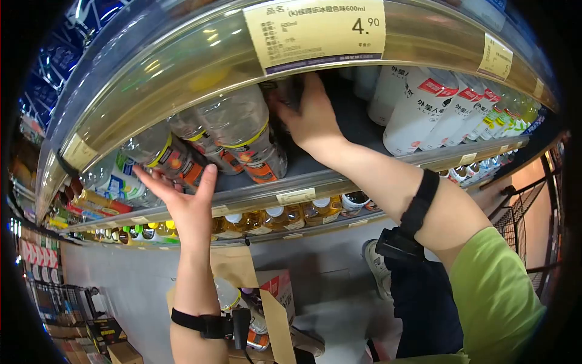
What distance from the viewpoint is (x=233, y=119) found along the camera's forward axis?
15.8cm

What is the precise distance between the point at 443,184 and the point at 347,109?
0.870 ft

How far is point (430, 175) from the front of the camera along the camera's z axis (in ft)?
0.540

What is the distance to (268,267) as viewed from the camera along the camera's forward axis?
74.0 centimetres

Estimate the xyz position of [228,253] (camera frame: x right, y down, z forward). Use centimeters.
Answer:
(-15.6, 16.6, 41.4)

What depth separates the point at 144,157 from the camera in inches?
7.44

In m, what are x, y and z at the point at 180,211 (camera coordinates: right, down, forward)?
(-0.147, 0.034, 0.212)

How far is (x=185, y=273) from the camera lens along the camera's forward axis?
189 mm

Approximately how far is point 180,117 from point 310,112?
0.526ft

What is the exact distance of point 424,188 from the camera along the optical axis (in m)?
0.160

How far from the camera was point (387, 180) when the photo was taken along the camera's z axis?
0.590ft

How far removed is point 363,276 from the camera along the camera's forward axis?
2.232 ft

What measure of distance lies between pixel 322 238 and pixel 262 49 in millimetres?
757

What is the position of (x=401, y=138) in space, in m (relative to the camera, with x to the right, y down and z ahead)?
(0.174, -0.073, 0.254)

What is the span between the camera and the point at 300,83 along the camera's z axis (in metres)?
0.225
